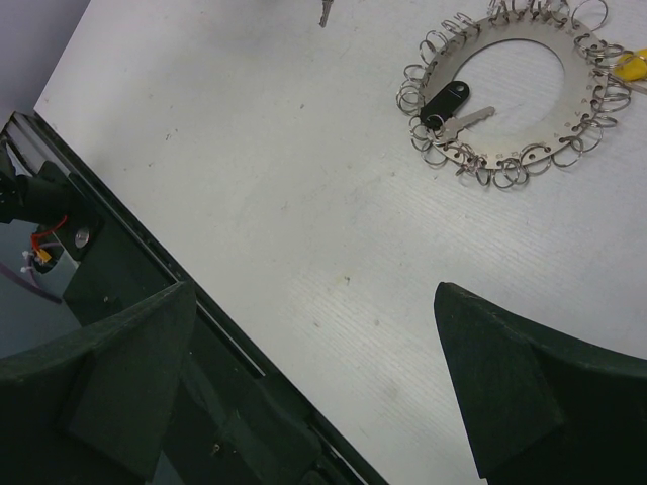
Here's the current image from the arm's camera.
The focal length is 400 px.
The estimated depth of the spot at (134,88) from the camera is 565 mm.
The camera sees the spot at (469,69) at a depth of 338 mm.
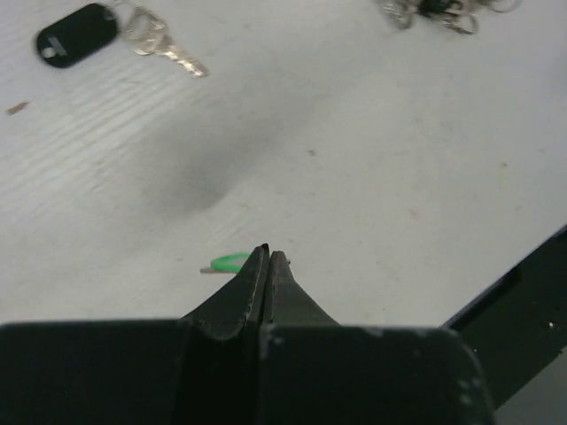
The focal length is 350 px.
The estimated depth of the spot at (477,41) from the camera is 275 mm.
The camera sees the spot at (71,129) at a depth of 209 mm.
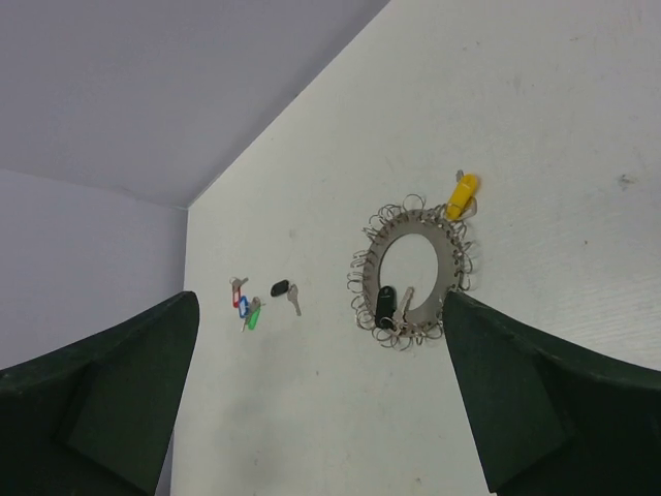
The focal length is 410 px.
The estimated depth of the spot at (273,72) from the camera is 678 mm.
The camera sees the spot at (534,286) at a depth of 334 mm.
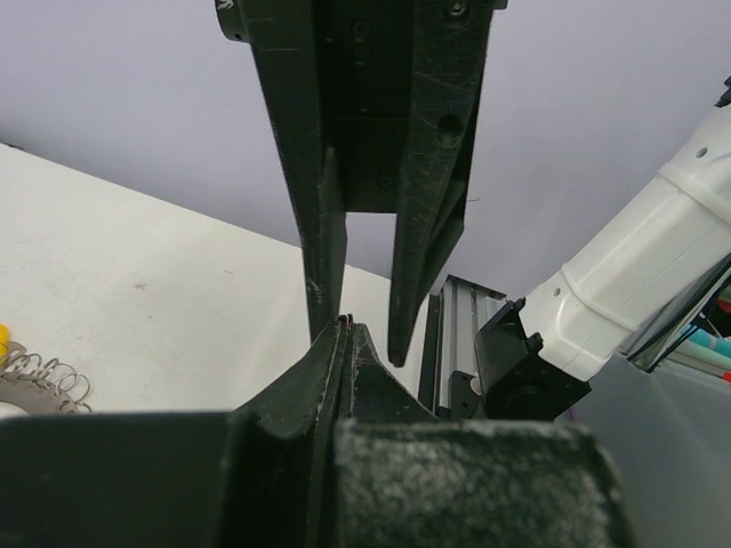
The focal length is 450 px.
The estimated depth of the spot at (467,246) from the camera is 644 mm.
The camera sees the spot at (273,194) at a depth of 665 mm.
